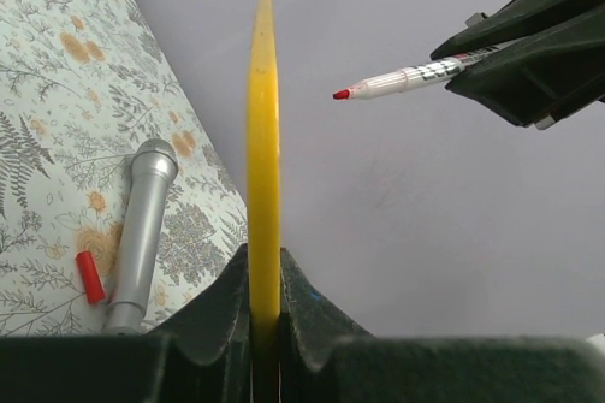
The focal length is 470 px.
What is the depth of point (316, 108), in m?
0.75
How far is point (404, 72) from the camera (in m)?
0.20
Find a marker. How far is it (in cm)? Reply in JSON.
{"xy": [413, 77], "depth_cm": 19.6}
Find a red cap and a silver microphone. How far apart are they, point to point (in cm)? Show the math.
Red cap: at (92, 282), depth ≈ 36.2 cm
Silver microphone: at (153, 164), depth ≈ 48.1 cm
Gap across the image ≈ 10.1 cm
Depth gap = 48.1 - 36.2 = 11.9 cm
Distance = √(gap across the image² + depth gap²) = √(10.1² + 11.9²) = 15.6 cm
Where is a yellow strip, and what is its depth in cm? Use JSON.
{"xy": [262, 131], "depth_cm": 8.4}
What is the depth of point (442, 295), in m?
0.72
